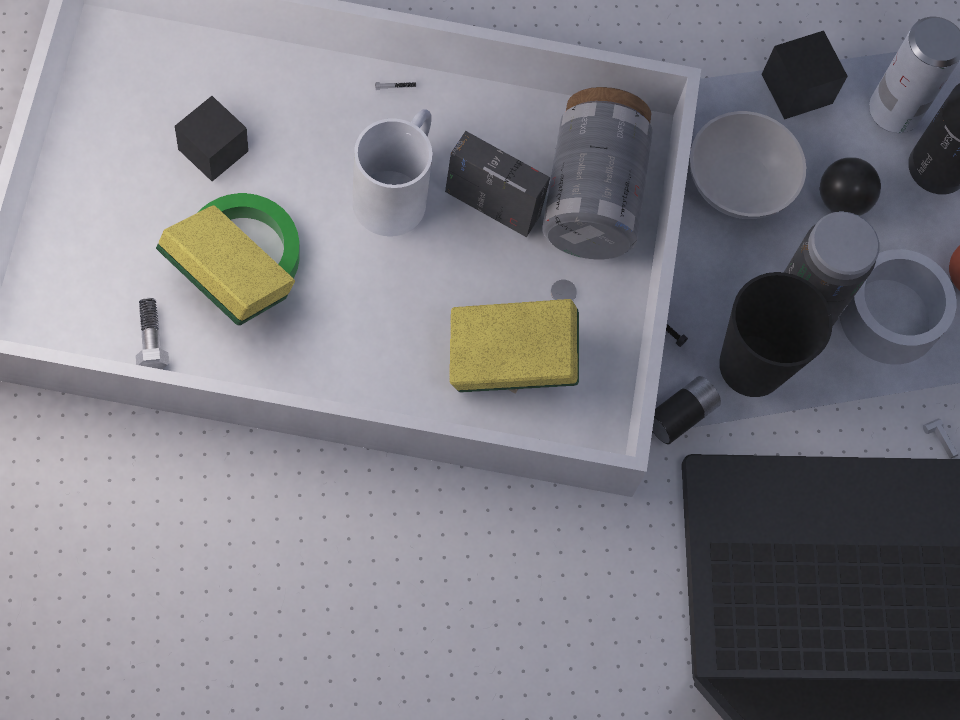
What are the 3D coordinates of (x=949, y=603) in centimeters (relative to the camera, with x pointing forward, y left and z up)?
(154.5, -41.0, -21.3)

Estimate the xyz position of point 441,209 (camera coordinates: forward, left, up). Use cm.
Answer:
(165.1, 3.6, 14.1)

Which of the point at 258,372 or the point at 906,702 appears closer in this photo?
the point at 906,702

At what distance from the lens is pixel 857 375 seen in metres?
1.629

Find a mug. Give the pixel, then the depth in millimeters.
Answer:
(392,164), 1644 millimeters

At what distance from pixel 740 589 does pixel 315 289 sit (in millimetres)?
466

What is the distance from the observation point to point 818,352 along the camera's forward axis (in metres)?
1.510

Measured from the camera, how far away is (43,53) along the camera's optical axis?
5.228ft

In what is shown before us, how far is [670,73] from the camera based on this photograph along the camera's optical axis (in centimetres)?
164.2

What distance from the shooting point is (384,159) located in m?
1.634

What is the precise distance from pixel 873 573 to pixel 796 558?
0.226 ft

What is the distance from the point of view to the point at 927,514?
1574mm

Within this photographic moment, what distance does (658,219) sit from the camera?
5.468 feet

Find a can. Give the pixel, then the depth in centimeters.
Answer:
[916,74], 162.5 centimeters

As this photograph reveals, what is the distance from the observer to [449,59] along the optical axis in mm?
1682

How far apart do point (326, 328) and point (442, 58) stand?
0.955 feet

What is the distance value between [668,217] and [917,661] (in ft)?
1.459

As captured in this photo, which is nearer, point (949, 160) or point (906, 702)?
point (906, 702)

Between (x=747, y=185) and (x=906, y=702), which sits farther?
(x=747, y=185)
